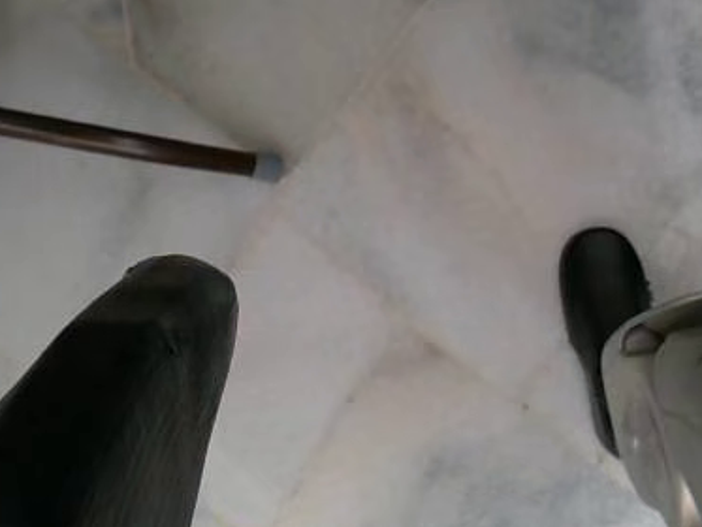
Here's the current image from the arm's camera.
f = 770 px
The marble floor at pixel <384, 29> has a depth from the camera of 63.0 cm.
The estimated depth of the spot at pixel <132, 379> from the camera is 7.2 cm.
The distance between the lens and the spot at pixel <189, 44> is 66.2 cm.
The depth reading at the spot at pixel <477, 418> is 64.3 cm.
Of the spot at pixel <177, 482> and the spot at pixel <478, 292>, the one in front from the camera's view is the spot at pixel <177, 482>.
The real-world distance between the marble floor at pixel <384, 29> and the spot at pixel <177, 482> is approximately 59.2 cm.
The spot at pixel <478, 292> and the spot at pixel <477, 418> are 10.8 cm apart.
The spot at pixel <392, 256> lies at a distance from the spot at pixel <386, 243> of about 1.2 cm.
